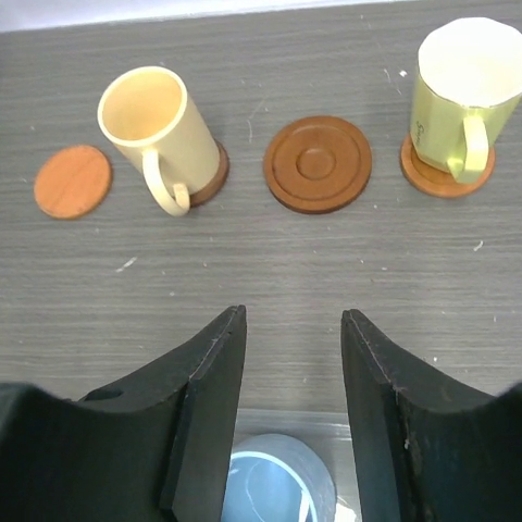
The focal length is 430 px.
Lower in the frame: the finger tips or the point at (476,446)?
the point at (476,446)
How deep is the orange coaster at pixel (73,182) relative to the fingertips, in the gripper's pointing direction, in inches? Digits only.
11.3
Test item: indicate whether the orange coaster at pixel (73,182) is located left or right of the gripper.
left
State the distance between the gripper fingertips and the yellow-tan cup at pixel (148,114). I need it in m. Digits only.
0.335
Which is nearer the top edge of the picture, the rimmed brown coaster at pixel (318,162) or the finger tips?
the rimmed brown coaster at pixel (318,162)
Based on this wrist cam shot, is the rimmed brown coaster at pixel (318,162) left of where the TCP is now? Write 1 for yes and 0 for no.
0
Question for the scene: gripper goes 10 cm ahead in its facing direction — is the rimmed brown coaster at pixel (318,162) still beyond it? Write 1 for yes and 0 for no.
1
